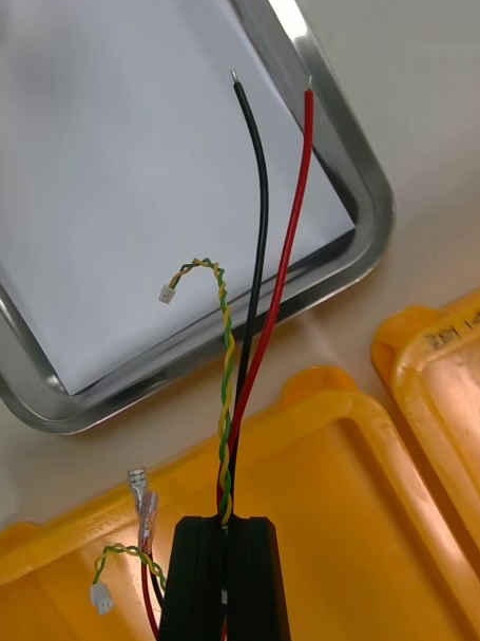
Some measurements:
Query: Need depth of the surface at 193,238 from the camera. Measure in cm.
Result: 25.4 cm.
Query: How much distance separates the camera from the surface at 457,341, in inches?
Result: 7.5 in.
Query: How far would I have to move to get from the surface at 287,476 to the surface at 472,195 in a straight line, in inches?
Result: 8.2 in.
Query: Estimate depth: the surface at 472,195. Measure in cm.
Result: 24.4 cm.
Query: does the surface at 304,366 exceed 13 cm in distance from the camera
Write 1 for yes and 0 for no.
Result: 1
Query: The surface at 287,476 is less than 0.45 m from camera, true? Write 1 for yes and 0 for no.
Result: 1
